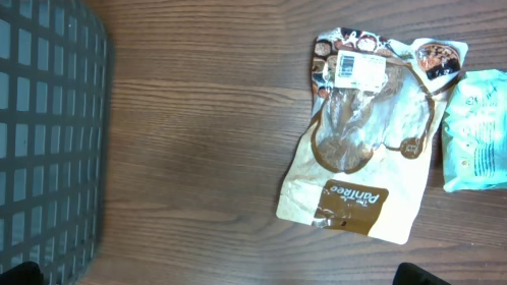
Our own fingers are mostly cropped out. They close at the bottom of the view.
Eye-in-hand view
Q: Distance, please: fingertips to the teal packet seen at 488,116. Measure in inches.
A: Close to 14.9 inches.
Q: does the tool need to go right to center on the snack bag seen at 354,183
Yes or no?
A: yes
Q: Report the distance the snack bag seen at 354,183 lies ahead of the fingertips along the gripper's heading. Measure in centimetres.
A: About 25.4 centimetres.
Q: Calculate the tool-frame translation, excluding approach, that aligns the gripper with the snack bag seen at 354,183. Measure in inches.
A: To line the gripper up with the snack bag seen at 354,183 in its own frame, it should move 6.3 inches to the right and 4.3 inches down.
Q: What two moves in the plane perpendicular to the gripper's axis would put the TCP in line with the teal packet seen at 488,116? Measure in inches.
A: Shift 11.0 inches to the right and 1.2 inches down.
